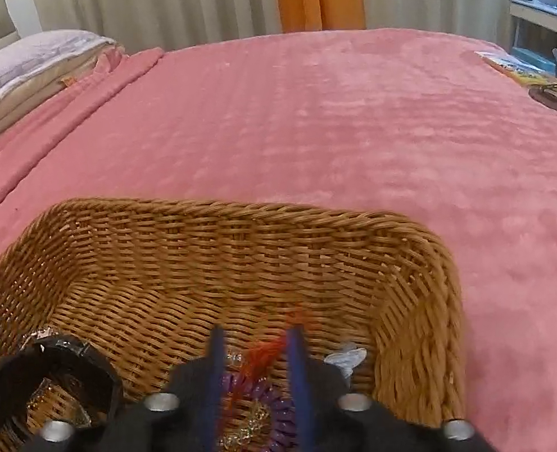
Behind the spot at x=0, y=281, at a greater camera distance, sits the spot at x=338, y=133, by 0.201 m.
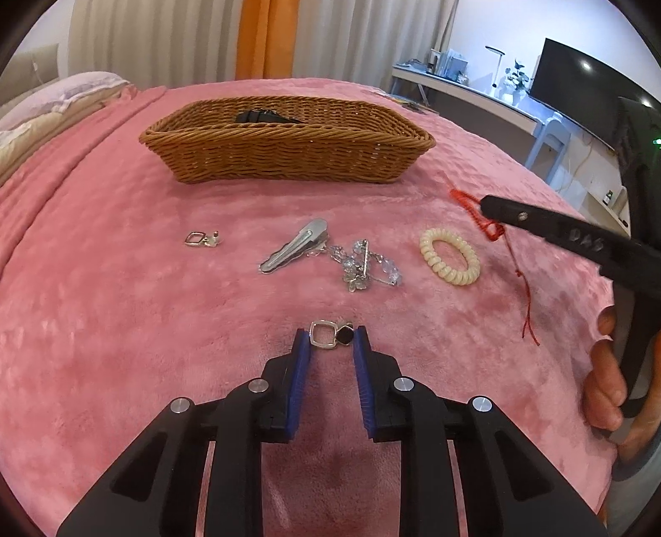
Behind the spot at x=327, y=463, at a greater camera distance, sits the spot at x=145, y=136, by 0.077 m.
